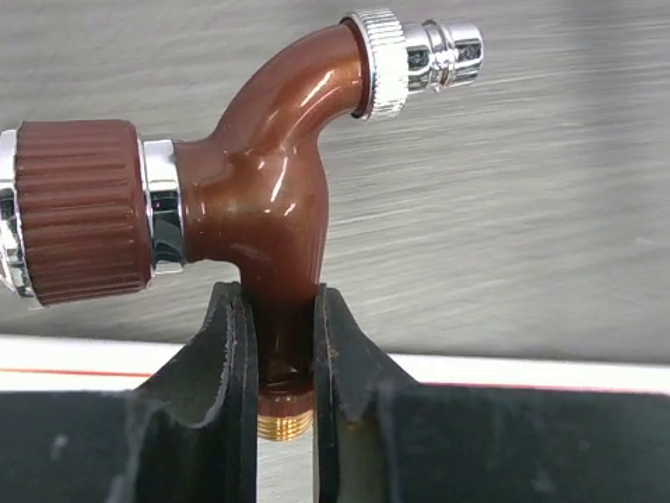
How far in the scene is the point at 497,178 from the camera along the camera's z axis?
1.074 ft

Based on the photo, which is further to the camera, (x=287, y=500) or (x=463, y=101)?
(x=463, y=101)

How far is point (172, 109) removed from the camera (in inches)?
10.72

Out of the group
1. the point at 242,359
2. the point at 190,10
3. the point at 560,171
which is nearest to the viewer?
the point at 242,359

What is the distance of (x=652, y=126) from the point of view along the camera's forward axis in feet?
1.18

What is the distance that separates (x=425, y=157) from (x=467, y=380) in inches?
5.04

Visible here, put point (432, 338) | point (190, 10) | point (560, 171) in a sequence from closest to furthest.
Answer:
point (190, 10), point (432, 338), point (560, 171)

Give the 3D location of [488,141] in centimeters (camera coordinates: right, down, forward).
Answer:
(9.0, -6.4, 32.6)

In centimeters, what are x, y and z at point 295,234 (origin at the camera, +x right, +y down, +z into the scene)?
(-0.9, -0.4, 11.8)

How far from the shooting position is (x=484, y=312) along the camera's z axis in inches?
12.75

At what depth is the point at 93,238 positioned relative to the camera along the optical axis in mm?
98

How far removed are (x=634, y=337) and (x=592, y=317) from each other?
3.4 cm

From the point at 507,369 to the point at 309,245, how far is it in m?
0.24

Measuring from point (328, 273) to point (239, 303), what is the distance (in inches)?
6.73

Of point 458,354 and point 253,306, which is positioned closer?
point 253,306

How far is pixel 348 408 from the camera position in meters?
0.07

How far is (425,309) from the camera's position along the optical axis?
31.3 cm

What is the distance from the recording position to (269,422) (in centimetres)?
13.1

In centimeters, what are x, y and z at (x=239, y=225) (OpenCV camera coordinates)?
(-2.0, -0.5, 11.2)

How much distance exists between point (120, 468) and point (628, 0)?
0.42m

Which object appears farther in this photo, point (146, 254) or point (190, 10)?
point (190, 10)

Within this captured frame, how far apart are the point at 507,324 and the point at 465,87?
14.1cm

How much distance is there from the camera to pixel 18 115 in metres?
0.25
